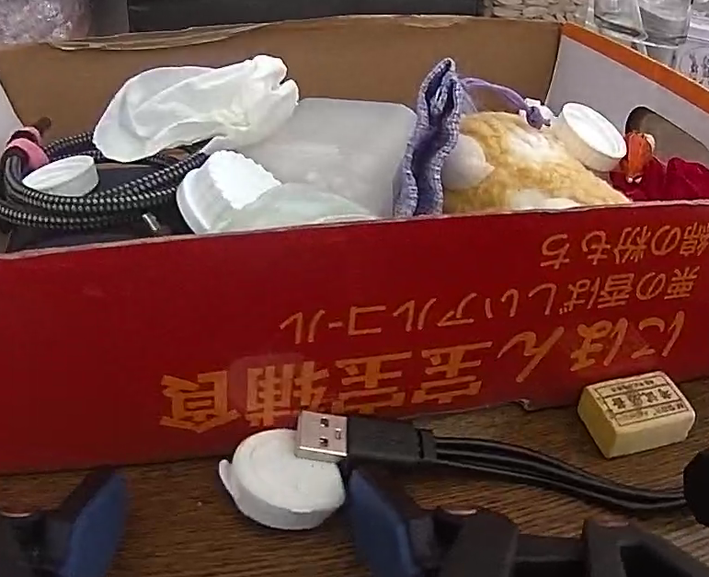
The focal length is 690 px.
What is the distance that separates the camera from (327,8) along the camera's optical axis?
466 mm

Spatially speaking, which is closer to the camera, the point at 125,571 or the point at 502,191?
the point at 125,571

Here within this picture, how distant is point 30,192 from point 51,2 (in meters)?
0.290

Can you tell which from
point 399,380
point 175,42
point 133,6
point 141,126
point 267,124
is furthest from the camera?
point 133,6

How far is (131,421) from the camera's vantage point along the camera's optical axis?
161mm

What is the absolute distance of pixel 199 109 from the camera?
22.8cm

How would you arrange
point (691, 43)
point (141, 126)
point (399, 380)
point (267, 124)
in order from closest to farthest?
point (399, 380) → point (141, 126) → point (267, 124) → point (691, 43)

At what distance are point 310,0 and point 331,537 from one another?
402 millimetres

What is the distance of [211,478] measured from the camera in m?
0.172

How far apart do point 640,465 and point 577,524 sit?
1.25 inches

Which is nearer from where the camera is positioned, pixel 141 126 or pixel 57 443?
pixel 57 443

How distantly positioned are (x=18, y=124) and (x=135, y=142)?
5.80 inches

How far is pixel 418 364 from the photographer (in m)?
0.173

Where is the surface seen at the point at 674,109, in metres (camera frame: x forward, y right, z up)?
(0.295, 0.155, 0.084)

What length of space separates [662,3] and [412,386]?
0.461m

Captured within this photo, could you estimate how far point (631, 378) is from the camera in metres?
0.198

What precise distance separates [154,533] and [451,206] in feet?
0.466

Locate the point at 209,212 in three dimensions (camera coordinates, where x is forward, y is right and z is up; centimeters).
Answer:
(20.6, -4.4, 2.4)

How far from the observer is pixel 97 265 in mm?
133

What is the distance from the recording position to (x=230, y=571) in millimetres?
150

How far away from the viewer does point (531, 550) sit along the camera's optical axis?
99mm

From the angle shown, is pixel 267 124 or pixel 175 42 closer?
pixel 267 124

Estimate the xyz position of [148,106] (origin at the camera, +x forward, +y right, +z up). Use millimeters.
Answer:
(220, -68, 62)
